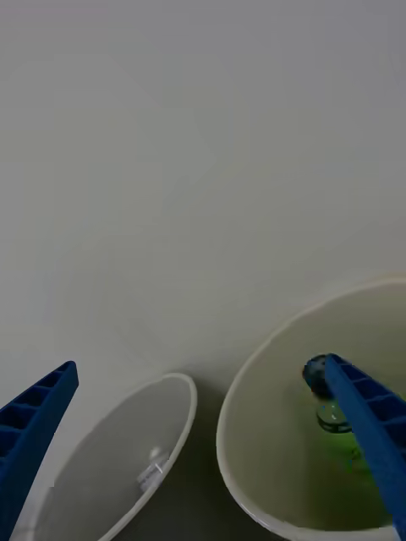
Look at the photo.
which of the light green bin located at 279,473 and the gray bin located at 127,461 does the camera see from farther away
the gray bin

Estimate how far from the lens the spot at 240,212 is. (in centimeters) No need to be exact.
30 cm

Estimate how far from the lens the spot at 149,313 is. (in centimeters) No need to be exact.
38 cm

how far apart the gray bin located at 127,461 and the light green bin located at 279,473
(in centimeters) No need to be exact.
25 cm

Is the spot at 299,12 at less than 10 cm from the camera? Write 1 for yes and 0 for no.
0

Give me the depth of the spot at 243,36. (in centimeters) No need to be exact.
25 cm

